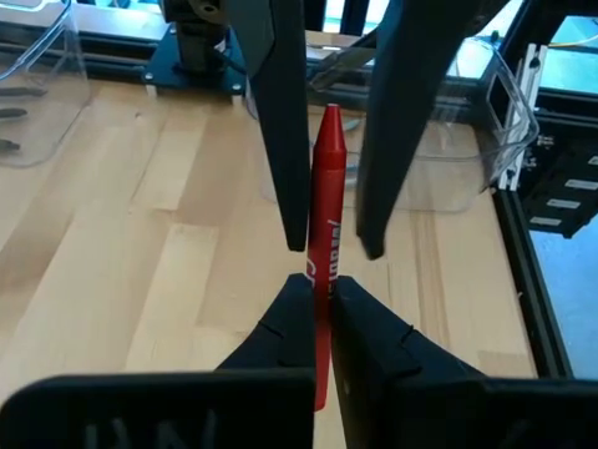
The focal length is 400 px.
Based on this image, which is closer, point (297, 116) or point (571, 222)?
point (297, 116)

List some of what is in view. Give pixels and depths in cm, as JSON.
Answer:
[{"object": "red crayon", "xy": [324, 237], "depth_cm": 9.8}]

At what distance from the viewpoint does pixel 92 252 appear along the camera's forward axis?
0.36 meters

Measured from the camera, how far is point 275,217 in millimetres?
404

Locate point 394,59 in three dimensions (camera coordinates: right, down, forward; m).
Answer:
(0.020, -0.034, 0.085)

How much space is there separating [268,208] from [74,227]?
0.610 ft

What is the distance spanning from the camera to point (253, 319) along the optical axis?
13.30 inches

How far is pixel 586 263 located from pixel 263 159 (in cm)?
137.9

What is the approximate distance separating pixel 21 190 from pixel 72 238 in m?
0.09

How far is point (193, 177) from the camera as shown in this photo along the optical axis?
0.43 meters

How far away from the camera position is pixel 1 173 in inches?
15.98

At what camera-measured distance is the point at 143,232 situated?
379 mm

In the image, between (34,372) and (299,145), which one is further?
(34,372)

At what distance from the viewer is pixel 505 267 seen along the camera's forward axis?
1.289 ft

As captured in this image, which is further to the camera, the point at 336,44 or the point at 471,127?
the point at 336,44

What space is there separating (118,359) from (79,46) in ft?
1.25

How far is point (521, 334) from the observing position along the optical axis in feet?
1.15

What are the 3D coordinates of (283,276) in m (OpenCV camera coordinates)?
(-0.014, 0.047, 0.365)
